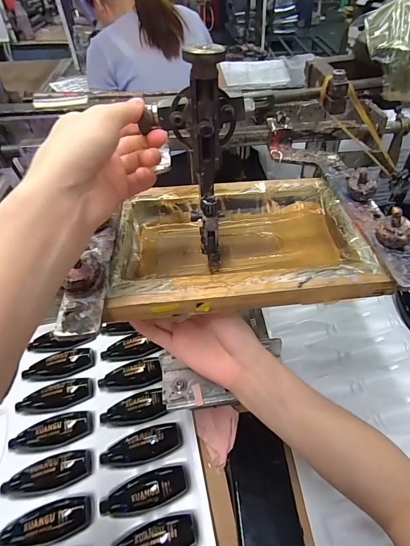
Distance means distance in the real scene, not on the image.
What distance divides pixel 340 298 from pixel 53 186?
227mm

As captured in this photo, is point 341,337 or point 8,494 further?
point 341,337

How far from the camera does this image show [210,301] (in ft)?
0.900

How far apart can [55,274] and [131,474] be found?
0.367 m

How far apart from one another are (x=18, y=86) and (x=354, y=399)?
251.3 cm

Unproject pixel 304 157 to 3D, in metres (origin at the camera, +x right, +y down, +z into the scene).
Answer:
(0.125, -0.146, 0.403)

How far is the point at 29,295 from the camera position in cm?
19.4

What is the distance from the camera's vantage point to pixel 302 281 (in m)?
0.276

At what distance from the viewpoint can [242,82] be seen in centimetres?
159.9

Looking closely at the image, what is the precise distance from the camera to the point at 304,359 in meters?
0.547

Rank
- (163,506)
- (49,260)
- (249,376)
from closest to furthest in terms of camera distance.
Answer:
(49,260) < (249,376) < (163,506)

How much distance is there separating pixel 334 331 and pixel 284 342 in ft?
0.295

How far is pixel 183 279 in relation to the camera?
0.934 ft

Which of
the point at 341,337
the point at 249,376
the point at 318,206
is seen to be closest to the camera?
the point at 249,376

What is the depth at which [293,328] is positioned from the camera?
0.577 metres

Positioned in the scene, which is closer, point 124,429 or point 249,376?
point 249,376

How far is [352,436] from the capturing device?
314mm

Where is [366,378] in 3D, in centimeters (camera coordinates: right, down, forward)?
(25.0, 16.1, 51.3)

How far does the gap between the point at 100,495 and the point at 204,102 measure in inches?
18.35

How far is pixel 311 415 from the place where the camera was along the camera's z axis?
1.049ft

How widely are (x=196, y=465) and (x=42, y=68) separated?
8.234 feet

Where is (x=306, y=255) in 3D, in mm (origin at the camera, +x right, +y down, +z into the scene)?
(100, -17, 324)

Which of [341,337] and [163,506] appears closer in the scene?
[163,506]
